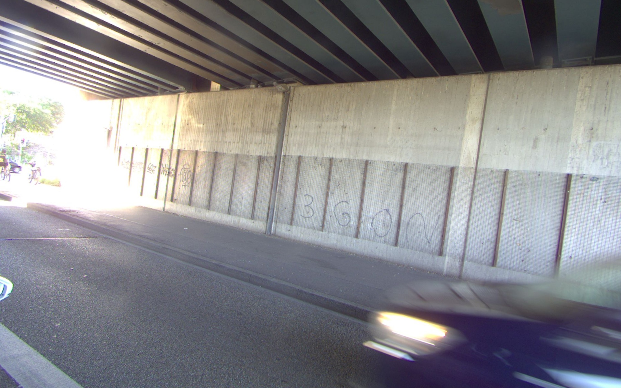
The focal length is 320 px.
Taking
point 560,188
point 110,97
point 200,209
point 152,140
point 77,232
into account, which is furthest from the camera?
point 110,97

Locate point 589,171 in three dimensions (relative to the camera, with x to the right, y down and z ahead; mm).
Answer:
(5273, -567, 6064)

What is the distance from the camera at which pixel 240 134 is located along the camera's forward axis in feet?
35.5

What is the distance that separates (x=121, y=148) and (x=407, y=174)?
13143 millimetres

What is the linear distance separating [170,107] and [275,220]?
6936mm

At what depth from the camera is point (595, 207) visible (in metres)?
6.02

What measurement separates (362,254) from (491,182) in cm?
340

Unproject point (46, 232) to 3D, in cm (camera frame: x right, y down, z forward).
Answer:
(-602, 66, 723)

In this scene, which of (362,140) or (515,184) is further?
(362,140)

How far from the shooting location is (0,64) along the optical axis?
14.1 metres

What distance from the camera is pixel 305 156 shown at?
941 centimetres

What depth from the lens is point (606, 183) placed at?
595cm

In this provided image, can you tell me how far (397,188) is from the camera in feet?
26.2

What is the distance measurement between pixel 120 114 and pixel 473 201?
50.5 feet

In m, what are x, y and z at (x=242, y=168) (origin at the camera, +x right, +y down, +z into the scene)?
(-2.33, -1.10, 10.69)

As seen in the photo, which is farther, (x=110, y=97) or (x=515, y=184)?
(x=110, y=97)

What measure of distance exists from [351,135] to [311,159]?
4.47 ft

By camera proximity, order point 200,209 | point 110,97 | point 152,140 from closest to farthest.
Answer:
point 200,209
point 152,140
point 110,97

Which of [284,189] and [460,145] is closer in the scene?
[460,145]

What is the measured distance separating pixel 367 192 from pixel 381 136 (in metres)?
1.43

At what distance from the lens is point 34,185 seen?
1699 centimetres

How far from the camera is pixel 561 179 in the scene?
20.7 ft

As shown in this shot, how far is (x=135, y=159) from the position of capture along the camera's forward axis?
14.0 m
